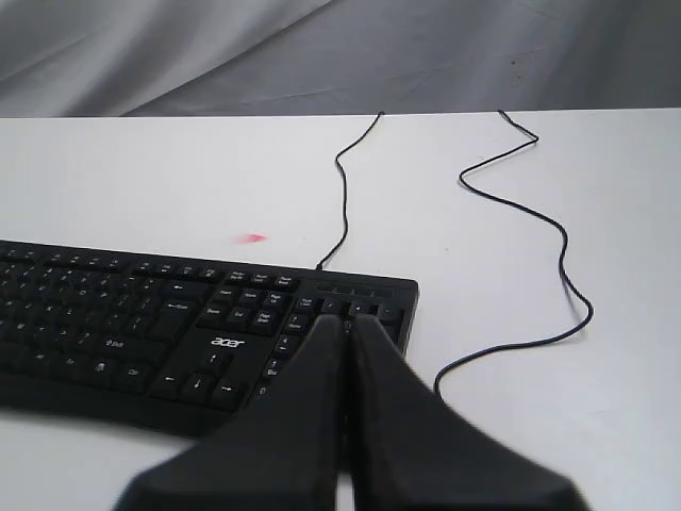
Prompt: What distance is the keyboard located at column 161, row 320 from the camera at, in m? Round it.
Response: I'd estimate 0.36 metres.

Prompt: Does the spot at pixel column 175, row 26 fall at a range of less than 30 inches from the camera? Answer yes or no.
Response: No

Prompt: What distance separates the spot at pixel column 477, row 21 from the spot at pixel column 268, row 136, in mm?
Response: About 671 millimetres apart.

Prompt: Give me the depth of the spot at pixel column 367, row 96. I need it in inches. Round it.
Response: Somewhere near 49 inches.

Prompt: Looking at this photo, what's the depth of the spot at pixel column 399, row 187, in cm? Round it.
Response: The depth is 53 centimetres.

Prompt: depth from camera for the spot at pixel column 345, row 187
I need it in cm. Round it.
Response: It's roughly 54 centimetres from the lens.

